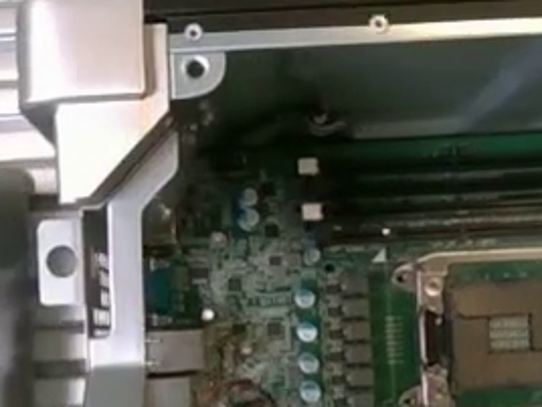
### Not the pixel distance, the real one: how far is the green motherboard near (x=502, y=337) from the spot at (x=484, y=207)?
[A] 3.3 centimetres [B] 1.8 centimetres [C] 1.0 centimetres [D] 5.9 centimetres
D

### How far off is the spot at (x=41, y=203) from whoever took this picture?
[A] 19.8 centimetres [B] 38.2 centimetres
B

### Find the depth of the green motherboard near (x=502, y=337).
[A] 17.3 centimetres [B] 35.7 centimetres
B

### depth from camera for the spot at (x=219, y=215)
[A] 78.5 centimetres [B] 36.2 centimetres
B

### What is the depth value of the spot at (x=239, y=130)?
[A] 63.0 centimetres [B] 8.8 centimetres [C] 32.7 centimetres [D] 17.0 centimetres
C

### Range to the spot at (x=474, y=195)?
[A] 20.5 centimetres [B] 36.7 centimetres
B

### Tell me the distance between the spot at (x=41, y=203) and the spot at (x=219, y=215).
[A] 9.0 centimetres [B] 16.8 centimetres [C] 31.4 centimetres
A

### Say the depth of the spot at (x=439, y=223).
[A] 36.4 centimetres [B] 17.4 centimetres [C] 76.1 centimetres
A

